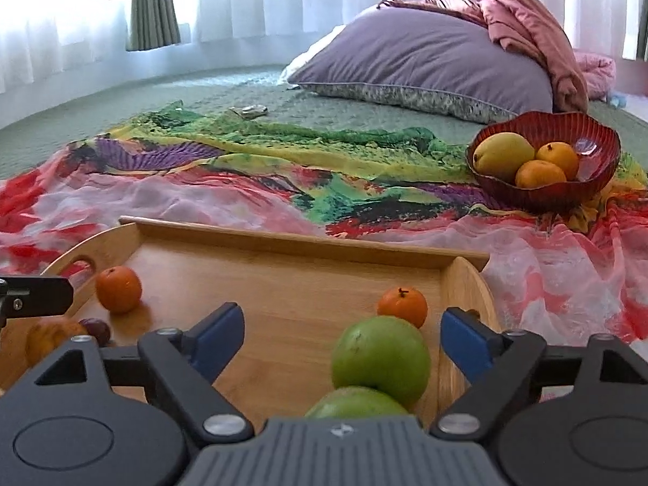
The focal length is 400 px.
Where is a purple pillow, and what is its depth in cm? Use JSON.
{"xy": [429, 66], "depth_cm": 85.3}
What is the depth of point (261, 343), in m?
0.269
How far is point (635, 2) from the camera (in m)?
1.149
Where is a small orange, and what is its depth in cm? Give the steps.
Pixel: (402, 306)
Edges: (382, 296), (427, 312)
Span in pixels = sqrt((427 - 382)^2 + (312 - 296)^2) = 48 px
Real span: about 3.4 cm
Depth = focal length * real span / span in pixels = 400 * 3.4 / 48 = 28.3 cm
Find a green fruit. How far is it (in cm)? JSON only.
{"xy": [380, 360], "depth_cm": 19.4}
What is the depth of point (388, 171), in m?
0.523
